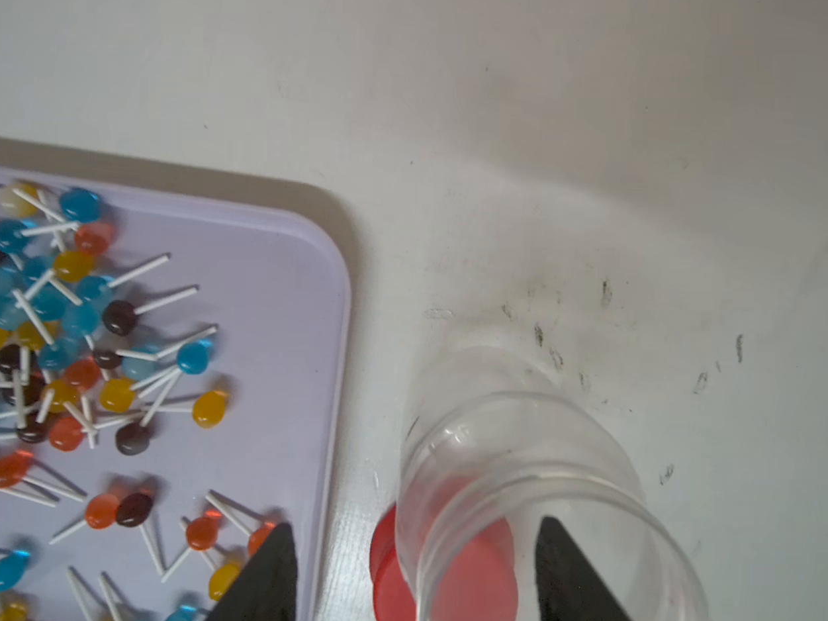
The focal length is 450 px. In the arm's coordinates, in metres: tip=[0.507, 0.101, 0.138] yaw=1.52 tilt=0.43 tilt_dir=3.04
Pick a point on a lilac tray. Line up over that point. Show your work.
Lilac tray: pixel (263, 264)
Spot straight below the gripper: (401, 398)
Error right in the picture ≈ -0.066 m
Error up in the picture ≈ 0.060 m
Picture right, in the arm's axes = (cos(yaw), sin(yaw)) = (cos(1.52), sin(1.52)) = (0.051, 0.999)
Picture up, in the arm's axes = (-sin(yaw), cos(yaw)) = (-0.999, 0.051)
Move = error right × picture right + error up × picture up = -0.066 × (0.051, 0.999) + 0.060 × (-0.999, 0.051) = (-0.063, -0.063) m
Goal = tip + move = (0.507, 0.101) + (-0.063, -0.063) = (0.444, 0.038) m
Length of the move = √((-0.063)² + (-0.063)²) = 0.089 m
Lined up before moving (within 0.02 m)? 0.089 ≥ 0.02, so no
